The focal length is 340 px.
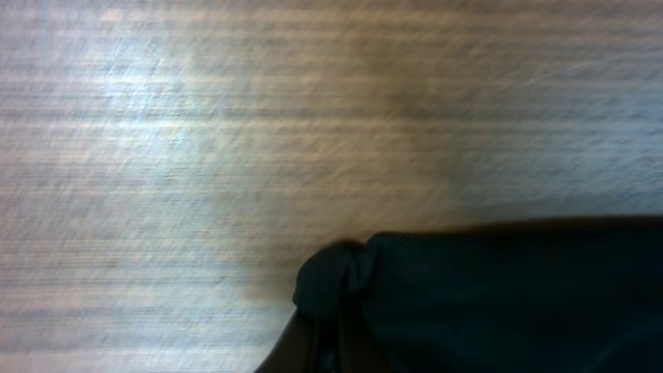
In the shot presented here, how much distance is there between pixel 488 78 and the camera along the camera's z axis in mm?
87

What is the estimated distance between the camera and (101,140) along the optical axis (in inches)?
3.49

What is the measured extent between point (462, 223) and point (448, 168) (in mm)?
17

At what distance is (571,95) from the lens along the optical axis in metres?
0.088

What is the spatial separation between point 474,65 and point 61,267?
0.419 feet

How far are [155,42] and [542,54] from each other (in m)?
0.099

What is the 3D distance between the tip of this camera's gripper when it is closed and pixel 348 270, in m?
0.012

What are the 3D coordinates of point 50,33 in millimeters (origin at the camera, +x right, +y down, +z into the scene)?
(-70, -38, 83)

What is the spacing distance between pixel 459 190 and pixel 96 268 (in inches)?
4.17

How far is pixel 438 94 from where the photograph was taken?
0.088m

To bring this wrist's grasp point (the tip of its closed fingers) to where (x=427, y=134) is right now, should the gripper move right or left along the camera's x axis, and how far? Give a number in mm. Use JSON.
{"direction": "right", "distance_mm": 27}

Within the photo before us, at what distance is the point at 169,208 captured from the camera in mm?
93

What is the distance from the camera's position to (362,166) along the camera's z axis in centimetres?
9.2

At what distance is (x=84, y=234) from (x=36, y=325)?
0.034 meters

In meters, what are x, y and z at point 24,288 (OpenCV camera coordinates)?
(-0.090, 0.029, 0.097)

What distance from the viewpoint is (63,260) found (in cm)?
9.6

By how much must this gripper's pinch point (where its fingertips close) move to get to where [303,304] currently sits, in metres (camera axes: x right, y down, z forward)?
(-0.006, -0.005, -0.013)

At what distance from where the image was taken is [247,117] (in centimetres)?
8.8

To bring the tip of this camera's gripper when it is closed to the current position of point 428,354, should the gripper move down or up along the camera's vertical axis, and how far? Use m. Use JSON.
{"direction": "down", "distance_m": 0.019}

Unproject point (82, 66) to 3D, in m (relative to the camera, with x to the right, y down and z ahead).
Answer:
(-0.064, -0.031, 0.085)

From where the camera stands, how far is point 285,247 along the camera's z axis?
0.096 meters

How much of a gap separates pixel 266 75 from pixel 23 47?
6.1cm
